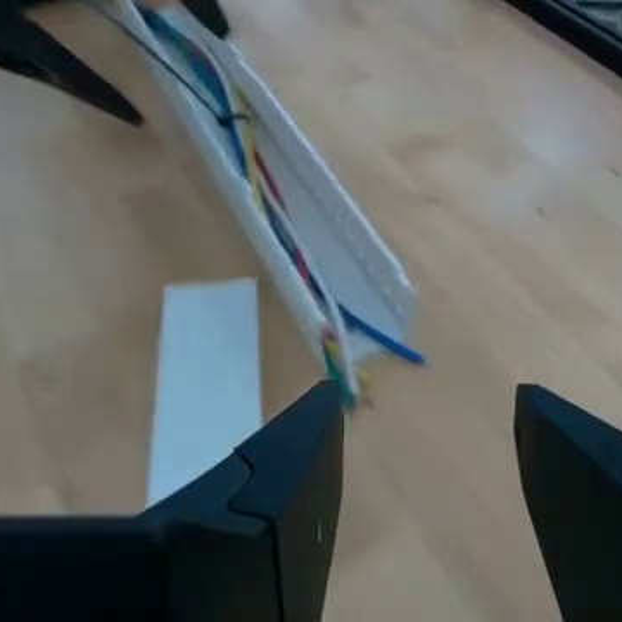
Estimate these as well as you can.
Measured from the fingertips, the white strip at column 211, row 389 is 197 mm away.
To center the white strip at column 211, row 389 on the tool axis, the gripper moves 90 mm to the left and 80 mm down.
